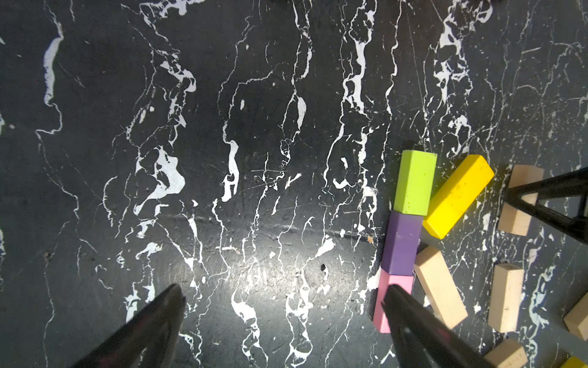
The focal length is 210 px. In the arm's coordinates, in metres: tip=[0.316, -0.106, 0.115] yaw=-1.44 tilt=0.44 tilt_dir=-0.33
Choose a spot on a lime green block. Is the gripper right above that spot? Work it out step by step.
Lime green block: pixel (415, 181)
Spot straight below the gripper: (265, 227)
Gap right in the picture ≈ 0.148 m
Gap up in the picture ≈ 0.040 m
Picture right, in the arm's axes = (cos(yaw), sin(yaw)) = (cos(-1.44), sin(-1.44)) = (0.130, -0.991)
Picture up, in the arm's axes = (-sin(yaw), cos(yaw)) = (0.991, 0.130)
Move = gap right * picture right + gap up * picture up = 0.148 * (0.130, -0.991) + 0.040 * (0.991, 0.130) = (0.059, -0.141) m
Goal = tip + move = (0.316, -0.106) + (0.059, -0.141) = (0.375, -0.247) m
Length of the move = sqrt(0.059^2 + (-0.141)^2) = 0.153 m
Lined up (within 0.02 m)? 0.153 >= 0.02, so no
